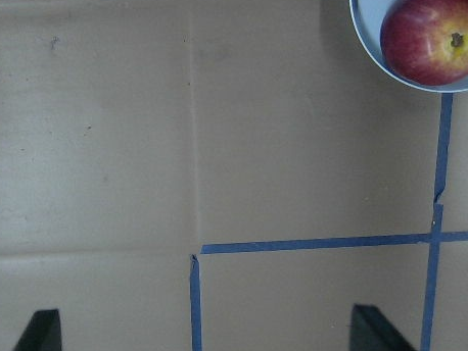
How far should the end effector advance along its axis to be level with the plate seen at 375,0? Tell me briefly.
Close to 262 mm.
What lateral offset do the fingertips have to make up to be aligned with the plate seen at 375,0? Tell me briefly.
About 166 mm to the right.
Operator here: in the gripper camera, should I jog up or down to aim at the plate seen at 375,0? Tell me briefly.
Up, toward the plate seen at 375,0.
